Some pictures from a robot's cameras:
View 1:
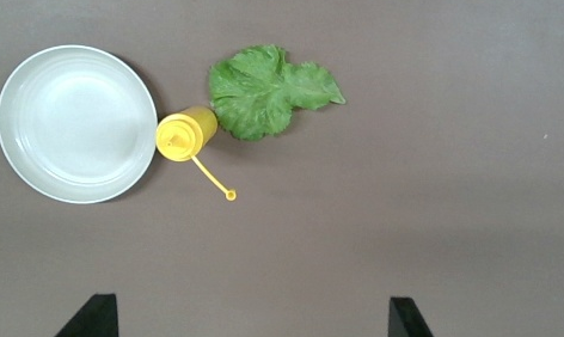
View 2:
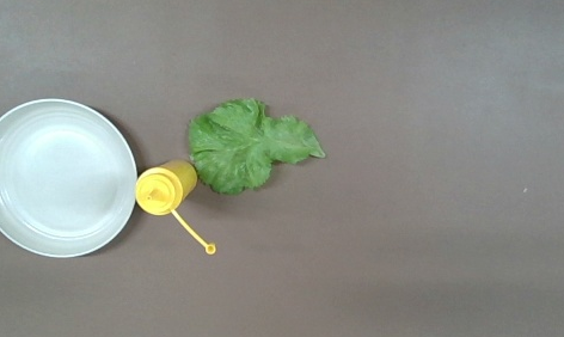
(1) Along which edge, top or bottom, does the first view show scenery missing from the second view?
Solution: bottom
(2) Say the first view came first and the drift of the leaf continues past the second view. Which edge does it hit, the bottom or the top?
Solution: the bottom
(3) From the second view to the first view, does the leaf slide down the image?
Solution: no
